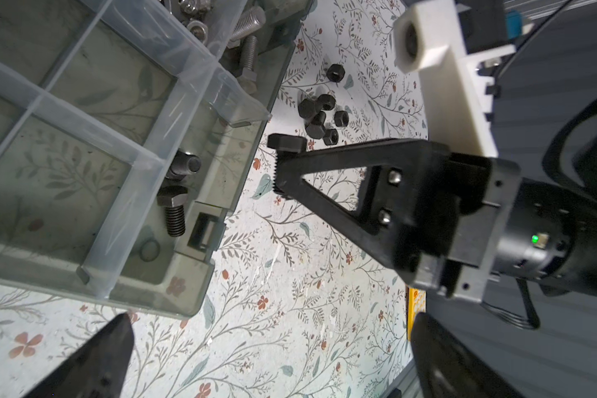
| fingers to the black nut at x=336, y=72 forward along the tool axis | 0.323 m |
| fingertips to the screw at x=172, y=195 along approach axis | 0.113 m |
| the screw at x=172, y=195 lateral displacement from the gripper axis | left by 0.069 m |
| the black nut at x=336, y=72 offset left or right of the gripper | right by 0.091 m |
